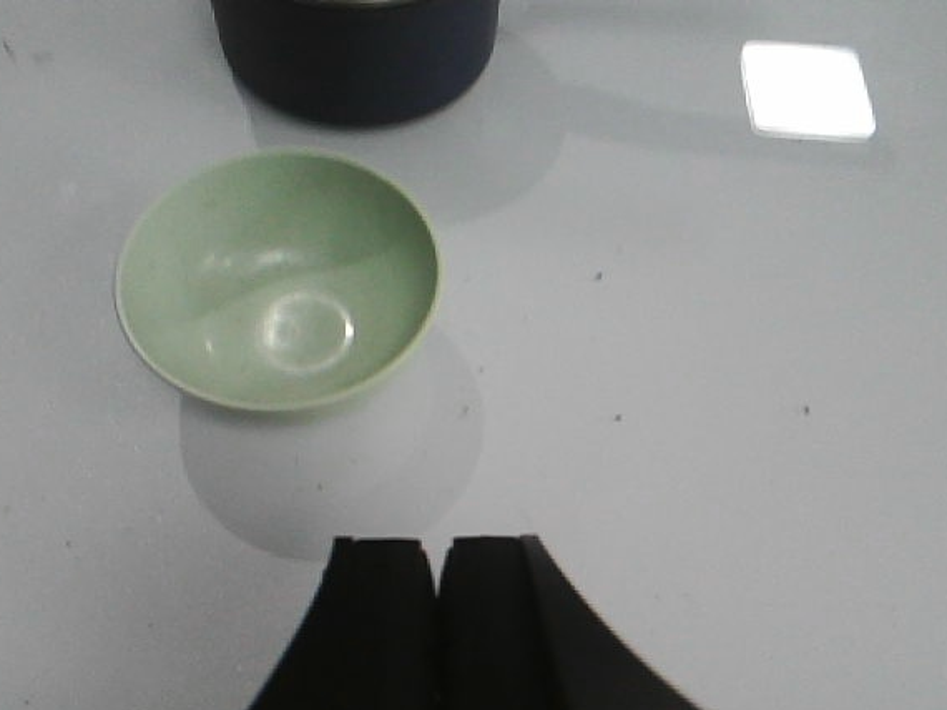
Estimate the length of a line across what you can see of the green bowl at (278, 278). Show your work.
Actual size ≈ 13.6 cm
Edges: (117, 281), (439, 281)
Size in the image = 439 − 117 = 322 px
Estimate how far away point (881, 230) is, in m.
0.43
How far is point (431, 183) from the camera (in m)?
0.44
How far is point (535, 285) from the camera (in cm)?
41.1
